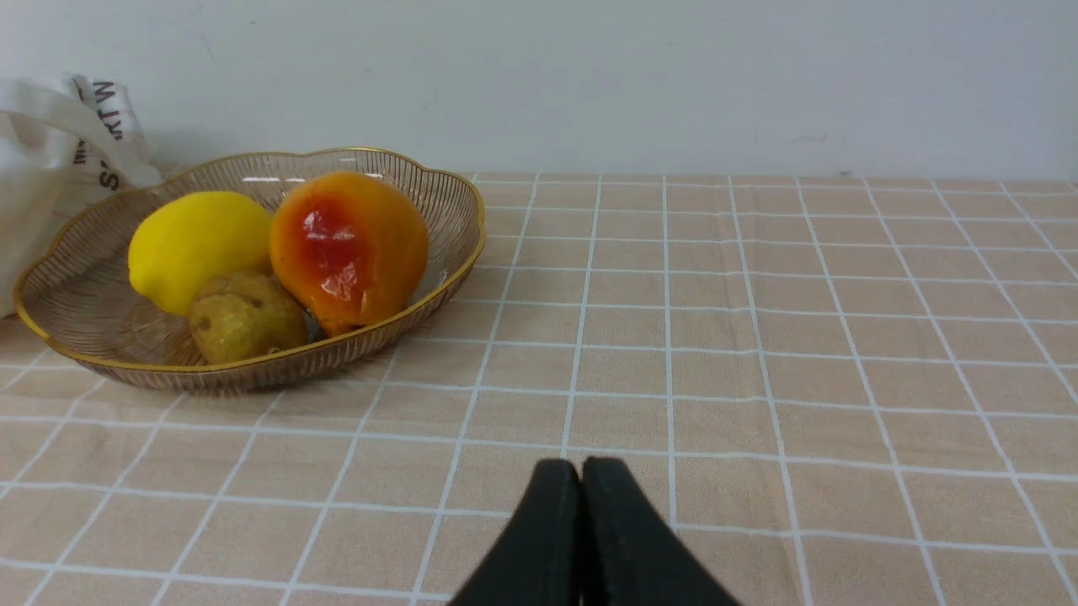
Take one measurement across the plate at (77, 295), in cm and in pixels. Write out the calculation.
Real size ~ 24.1 cm
Opposite edges: (18, 282), (478, 260)
Size in the image = sqrt((478 - 18)**2 + (282 - 260)**2) = 461 px
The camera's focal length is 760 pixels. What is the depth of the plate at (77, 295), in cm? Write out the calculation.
Distance = focal length * real size / size in the image = 760 * 24.1 / 461 = 39.7 cm
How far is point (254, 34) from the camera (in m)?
0.558
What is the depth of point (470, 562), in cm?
29.7
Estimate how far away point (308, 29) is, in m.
0.552
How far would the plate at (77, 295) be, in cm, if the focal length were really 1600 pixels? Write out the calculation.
Distance = focal length * real size / size in the image = 1600 * 24.1 / 461 = 83.6 cm
